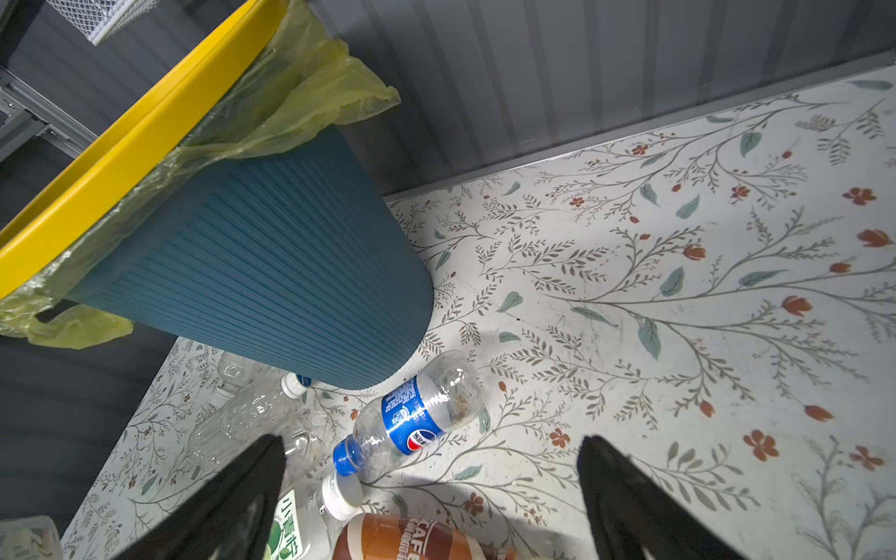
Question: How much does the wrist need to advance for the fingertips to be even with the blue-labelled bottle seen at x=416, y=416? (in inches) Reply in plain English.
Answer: 5.1 inches ahead.

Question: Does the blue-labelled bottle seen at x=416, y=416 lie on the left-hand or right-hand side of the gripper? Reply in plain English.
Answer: Left, I think.

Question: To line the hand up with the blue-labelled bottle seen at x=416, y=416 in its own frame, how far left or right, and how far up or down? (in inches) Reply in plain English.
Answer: It's 0.4 inches left and 5.5 inches down.

